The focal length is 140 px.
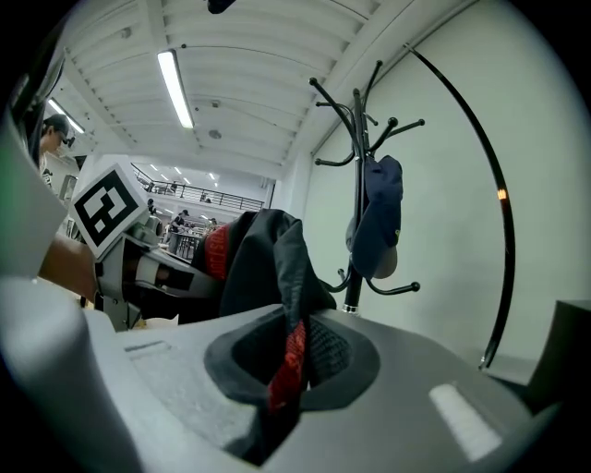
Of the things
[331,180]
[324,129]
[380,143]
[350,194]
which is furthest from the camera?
[324,129]

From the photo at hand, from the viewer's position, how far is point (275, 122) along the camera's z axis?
69.87 inches

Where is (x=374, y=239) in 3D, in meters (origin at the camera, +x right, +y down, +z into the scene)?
(0.138, 0.008, 0.227)

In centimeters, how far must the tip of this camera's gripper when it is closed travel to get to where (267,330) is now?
3.3

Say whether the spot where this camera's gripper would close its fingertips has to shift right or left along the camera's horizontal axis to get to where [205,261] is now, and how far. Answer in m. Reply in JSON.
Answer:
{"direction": "left", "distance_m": 0.093}

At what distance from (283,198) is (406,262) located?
7.010 ft

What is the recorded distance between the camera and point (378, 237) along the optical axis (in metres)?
0.226

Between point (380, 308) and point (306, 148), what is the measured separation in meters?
2.184

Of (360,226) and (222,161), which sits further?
(222,161)

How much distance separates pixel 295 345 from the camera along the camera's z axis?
80 millimetres

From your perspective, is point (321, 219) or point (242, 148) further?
point (242, 148)

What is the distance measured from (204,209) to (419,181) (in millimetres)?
6267

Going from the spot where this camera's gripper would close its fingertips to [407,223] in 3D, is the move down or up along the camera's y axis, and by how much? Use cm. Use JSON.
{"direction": "up", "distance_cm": 10.6}

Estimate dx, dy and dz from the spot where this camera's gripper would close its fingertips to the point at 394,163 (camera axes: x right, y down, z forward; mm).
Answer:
(209, -199, 126)

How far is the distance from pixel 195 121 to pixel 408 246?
3.172 meters

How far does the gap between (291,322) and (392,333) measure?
63mm

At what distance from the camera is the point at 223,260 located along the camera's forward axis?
13.5cm

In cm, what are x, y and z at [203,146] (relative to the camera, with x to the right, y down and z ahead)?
(-197.5, -189.7, 235.4)

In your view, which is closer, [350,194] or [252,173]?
[350,194]

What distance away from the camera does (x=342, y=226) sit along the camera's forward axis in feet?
3.346

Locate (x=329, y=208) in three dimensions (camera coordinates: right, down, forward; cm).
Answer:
(30.6, -24.9, 125.8)

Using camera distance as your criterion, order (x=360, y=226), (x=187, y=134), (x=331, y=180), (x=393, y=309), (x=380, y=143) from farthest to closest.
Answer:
1. (x=187, y=134)
2. (x=331, y=180)
3. (x=393, y=309)
4. (x=380, y=143)
5. (x=360, y=226)

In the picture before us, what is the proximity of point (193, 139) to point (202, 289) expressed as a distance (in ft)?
11.054

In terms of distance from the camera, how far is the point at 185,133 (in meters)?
1.879

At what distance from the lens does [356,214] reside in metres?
0.294

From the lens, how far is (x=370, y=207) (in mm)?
224

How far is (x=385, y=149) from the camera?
67.6 cm
